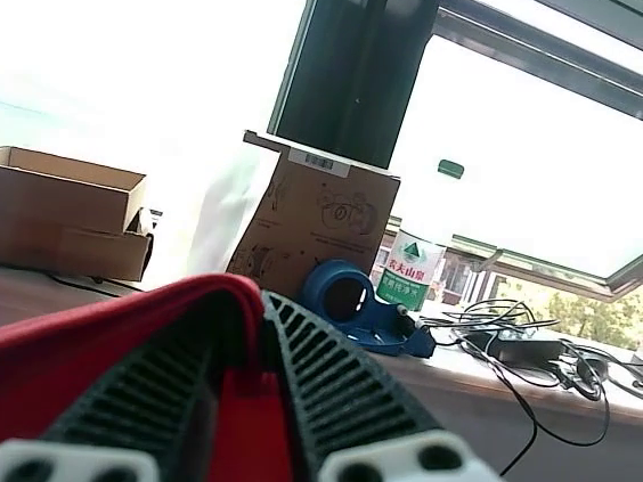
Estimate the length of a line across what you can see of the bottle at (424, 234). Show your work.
Physical size ≈ 8.8 cm
Edges: (400, 228), (449, 240)
Size in the image = √((449 − 400)² + (240 − 228)²) = 50 px
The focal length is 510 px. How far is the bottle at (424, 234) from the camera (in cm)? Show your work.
Depth = focal length × physical size ÷ size in the image = 510 × 8.8 ÷ 50 = 89.8 cm
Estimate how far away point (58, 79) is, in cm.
107.3
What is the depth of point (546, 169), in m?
1.304
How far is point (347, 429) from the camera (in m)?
0.085
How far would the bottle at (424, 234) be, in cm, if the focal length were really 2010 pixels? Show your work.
Depth = focal length × physical size ÷ size in the image = 2010 × 8.8 ÷ 50 = 353.8 cm
